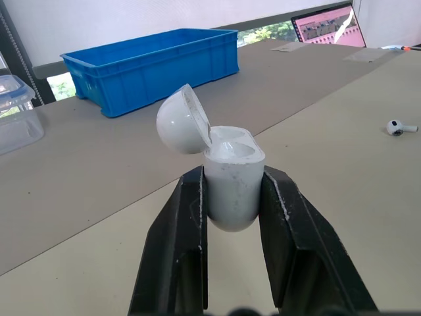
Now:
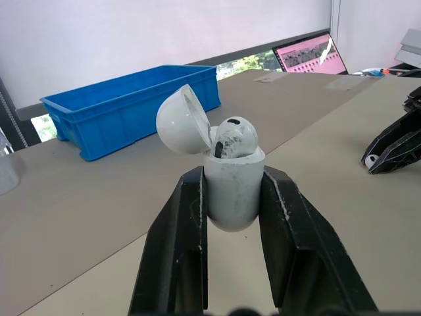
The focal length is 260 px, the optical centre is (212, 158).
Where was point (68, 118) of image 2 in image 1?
[91, 73]
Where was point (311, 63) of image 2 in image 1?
[330, 36]
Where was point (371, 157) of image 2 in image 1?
[393, 121]
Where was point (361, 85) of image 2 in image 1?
[384, 57]
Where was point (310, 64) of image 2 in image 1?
[328, 38]
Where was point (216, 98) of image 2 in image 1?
[235, 64]
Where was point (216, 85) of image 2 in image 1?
[235, 50]
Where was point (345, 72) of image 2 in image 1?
[365, 47]
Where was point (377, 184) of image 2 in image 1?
[397, 146]
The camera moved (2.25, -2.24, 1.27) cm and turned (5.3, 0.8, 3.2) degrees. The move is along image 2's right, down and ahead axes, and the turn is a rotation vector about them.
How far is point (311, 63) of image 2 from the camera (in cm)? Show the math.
In image 1: (330, 36)
Lens distortion: small
With the camera's turn undone = (330, 36) rotated by (-5.3, -0.8, -3.2) degrees = (315, 59)
Disparity in x = 315 - 311 = 4 px, too small to triangulate
Depth by eye ~ 105.2 cm
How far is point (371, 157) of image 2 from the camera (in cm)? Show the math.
In image 1: (393, 121)
Lens distortion: small
With the camera's turn undone = (393, 121) rotated by (-5.3, -0.8, -3.2) degrees = (384, 136)
Disparity in y = 136 - 157 = -21 px
Pixels from centre = 136 - 158 = -22 px
Depth = (focal length * move down - pixels from centre * move ahead) / disparity = (260 * (-2.24) - (-22) * 1.27) / (-21) = (-582.4 - (-27.94)) / (-21) = -554.46 / (-21) = 26.4 cm
